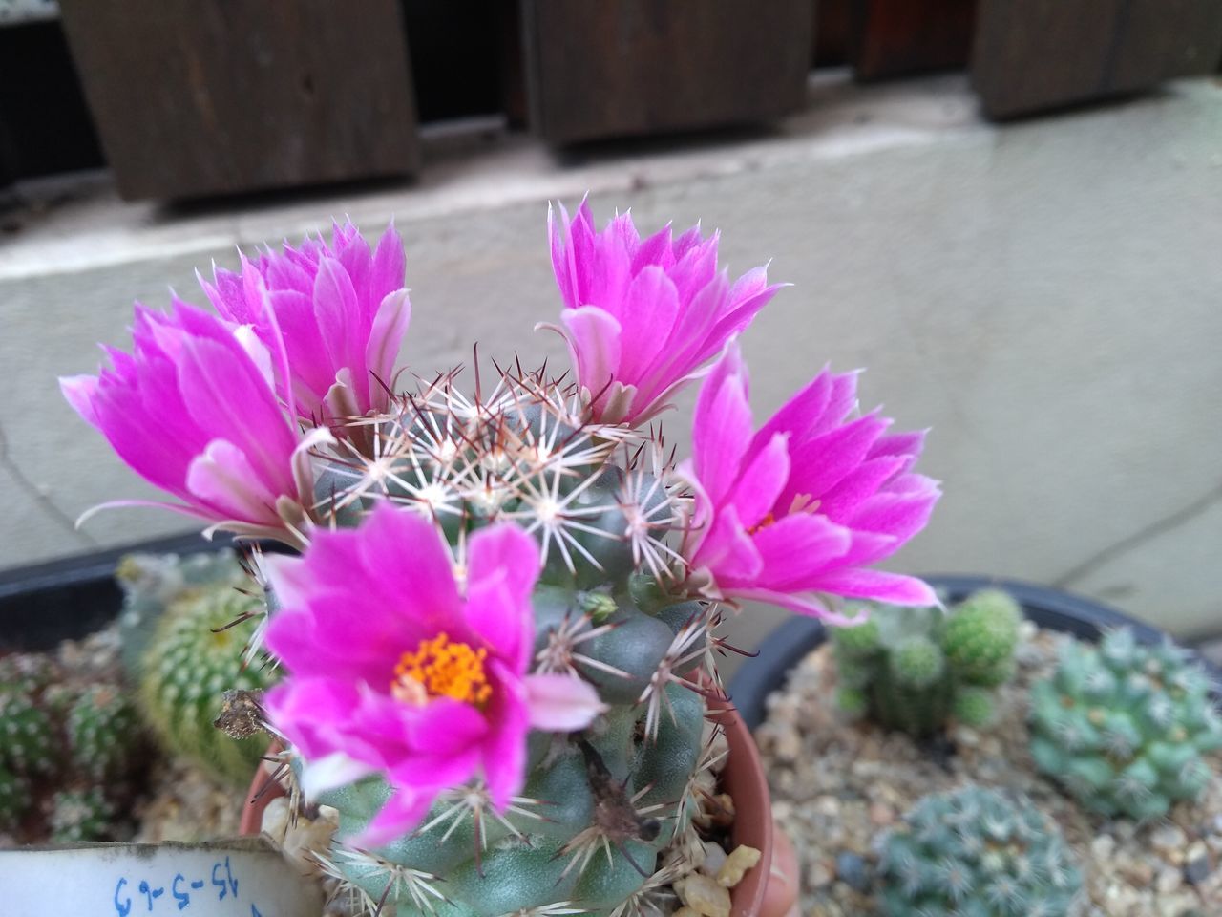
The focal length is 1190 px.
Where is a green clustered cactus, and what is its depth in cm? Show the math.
Pixel: (192, 654)
Endpoints: (173, 557), (219, 777)
Size in the image = √((219 - 173)² + (777 - 557)²) = 225 px
Physical size ≈ 5.3 cm
Depth = focal length × physical size / size in the image = 1190 × 5.3 / 225 = 28.0 cm
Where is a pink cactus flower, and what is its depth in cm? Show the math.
Pixel: (413, 662)
Endpoints: (305, 554), (523, 772)
Size in the image = √((523 - 305)² + (772 - 554)²) = 308 px
Physical size ≈ 3.3 cm
Depth = focal length × physical size / size in the image = 1190 × 3.3 / 308 = 12.8 cm
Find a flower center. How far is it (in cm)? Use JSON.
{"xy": [441, 672], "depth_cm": 13.3}
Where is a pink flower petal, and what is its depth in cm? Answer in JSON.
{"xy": [561, 702], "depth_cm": 12.6}
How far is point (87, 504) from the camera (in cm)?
33.4
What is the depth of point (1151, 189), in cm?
37.0
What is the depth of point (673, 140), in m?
0.35
